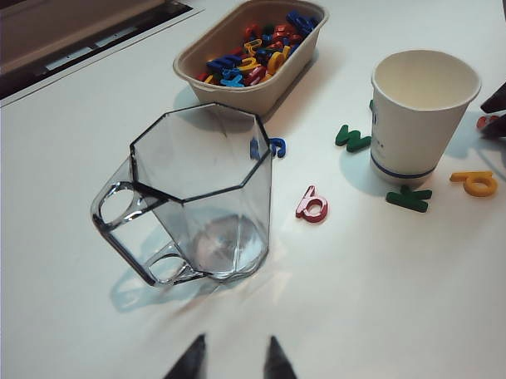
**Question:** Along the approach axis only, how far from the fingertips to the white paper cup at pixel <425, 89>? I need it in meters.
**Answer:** 0.242 meters in the pointing direction.

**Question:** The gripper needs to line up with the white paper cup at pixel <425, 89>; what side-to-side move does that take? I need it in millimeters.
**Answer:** Approximately 128 millimeters to the right.

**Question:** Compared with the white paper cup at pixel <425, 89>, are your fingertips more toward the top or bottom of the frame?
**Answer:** The fingertips are closer to the bottom edge than the white paper cup at pixel <425, 89>.

